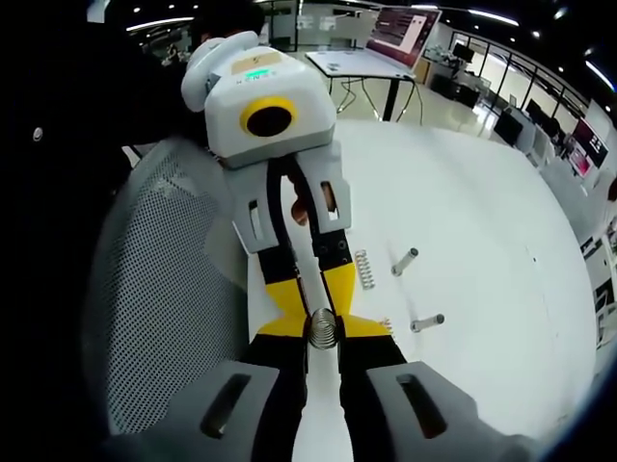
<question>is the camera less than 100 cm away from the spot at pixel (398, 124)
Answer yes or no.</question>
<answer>yes</answer>
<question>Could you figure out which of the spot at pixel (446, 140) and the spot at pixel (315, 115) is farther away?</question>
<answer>spot at pixel (446, 140)</answer>
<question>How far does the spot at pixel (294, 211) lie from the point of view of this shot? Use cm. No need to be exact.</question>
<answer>17</answer>
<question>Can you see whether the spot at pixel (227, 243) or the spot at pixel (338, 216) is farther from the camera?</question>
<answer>spot at pixel (227, 243)</answer>
